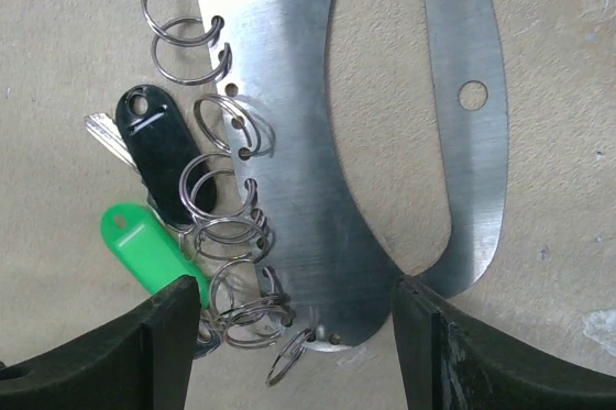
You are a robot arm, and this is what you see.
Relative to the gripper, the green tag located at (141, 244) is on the left.
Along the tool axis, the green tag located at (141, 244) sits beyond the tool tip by 1.9 centimeters.
